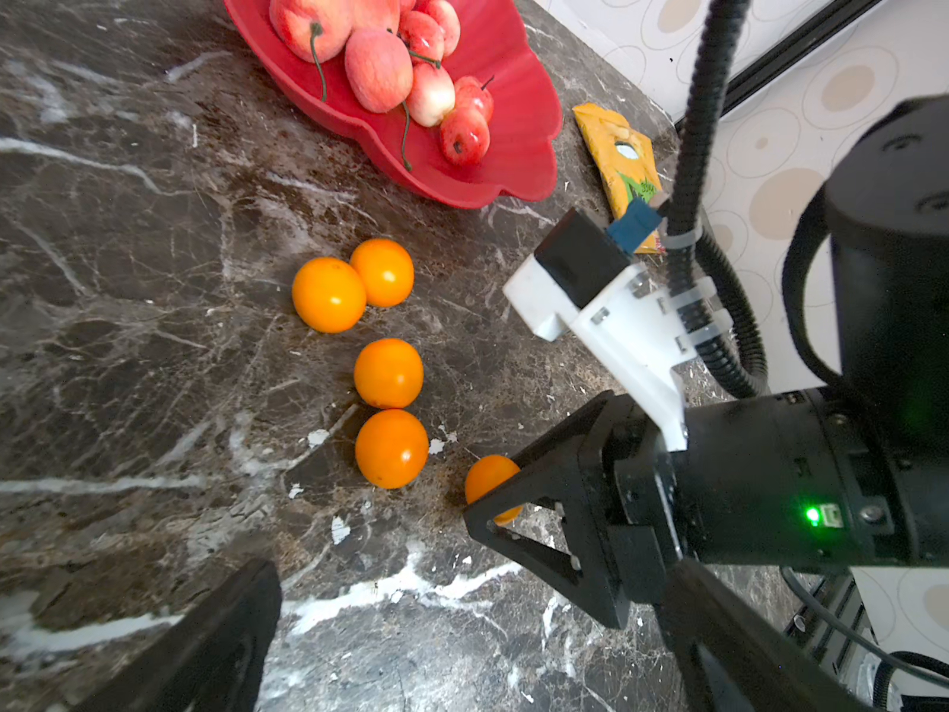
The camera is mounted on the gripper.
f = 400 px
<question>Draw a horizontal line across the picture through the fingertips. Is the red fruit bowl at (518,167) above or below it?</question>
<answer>above</answer>
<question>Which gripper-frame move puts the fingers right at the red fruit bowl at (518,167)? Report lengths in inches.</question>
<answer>1 inch right / 3 inches up / 10 inches forward</answer>
